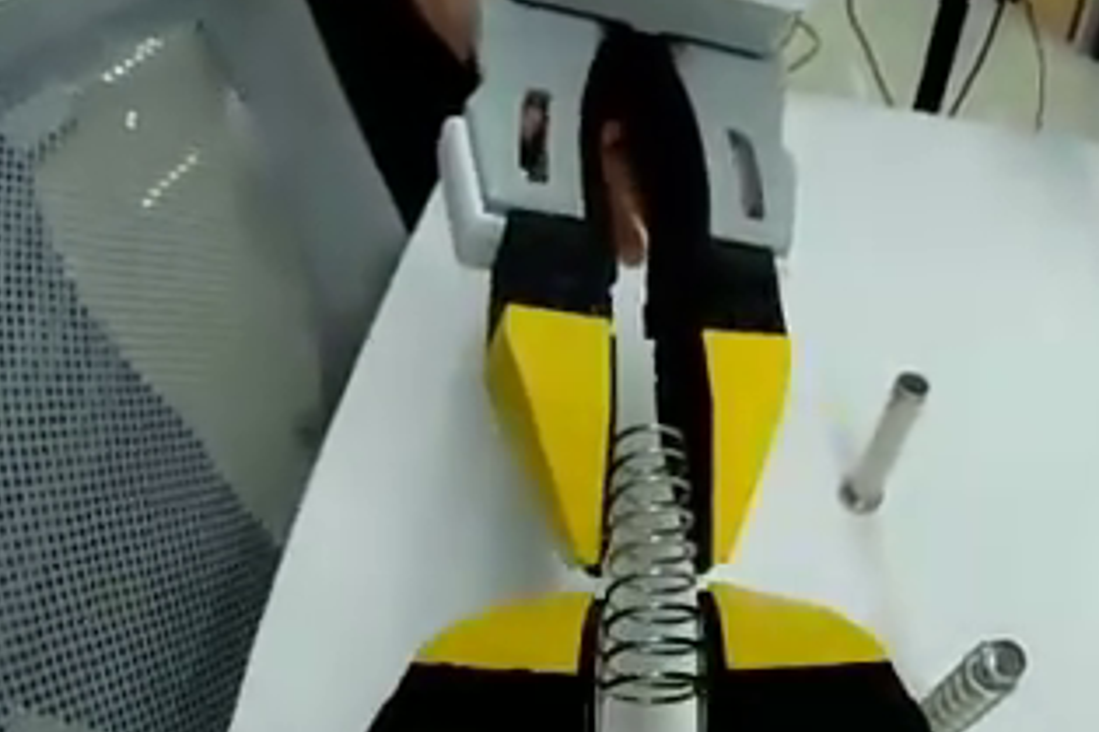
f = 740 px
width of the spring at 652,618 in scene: 1.6 cm.
